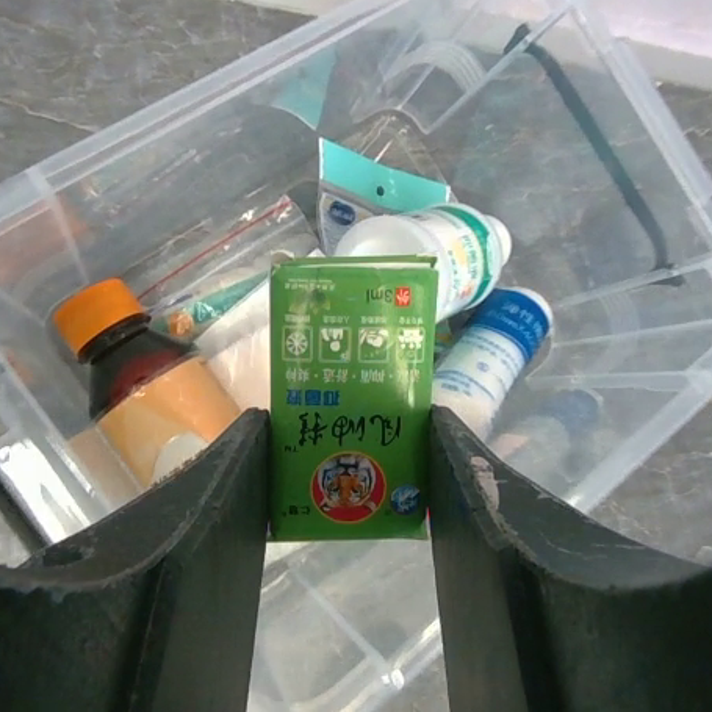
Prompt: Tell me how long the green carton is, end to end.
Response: 5.5 cm

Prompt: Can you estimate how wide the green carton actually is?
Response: 3.1 cm

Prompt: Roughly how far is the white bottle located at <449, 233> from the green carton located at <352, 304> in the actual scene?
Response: 13.6 cm

